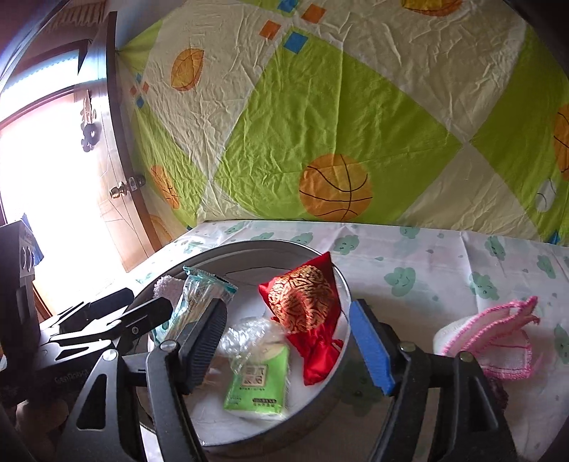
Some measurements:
Looking at this photo, what's the depth of the round grey tray seen at (341, 284)?

18.9 centimeters

Could you estimate how far the point at (423, 405) is from the camera?

4.1 centimeters

What is the range offset of the point at (245, 117) behind the point at (328, 100)?

8.2 centimeters

how far is the point at (228, 74) from the round grey tray seen at (341, 284) in real life

44.9 centimeters

